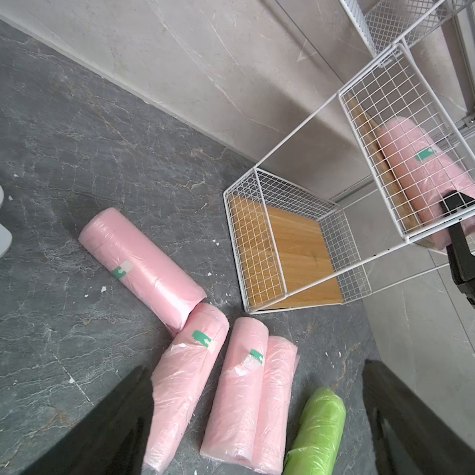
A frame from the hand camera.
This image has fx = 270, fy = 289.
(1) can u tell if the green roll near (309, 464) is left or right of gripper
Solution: right
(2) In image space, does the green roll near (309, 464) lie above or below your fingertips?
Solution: below
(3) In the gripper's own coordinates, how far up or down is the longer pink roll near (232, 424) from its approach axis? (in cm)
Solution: 19.2cm down
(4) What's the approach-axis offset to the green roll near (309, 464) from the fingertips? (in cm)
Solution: about 10.1cm
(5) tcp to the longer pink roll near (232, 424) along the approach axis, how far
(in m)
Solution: about 0.093m
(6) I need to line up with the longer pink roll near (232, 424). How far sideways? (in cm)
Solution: 2.7cm to the left
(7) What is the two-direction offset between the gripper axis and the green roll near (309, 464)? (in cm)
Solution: 5.8cm to the right / 28.0cm down
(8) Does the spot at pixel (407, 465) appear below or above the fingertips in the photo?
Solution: below
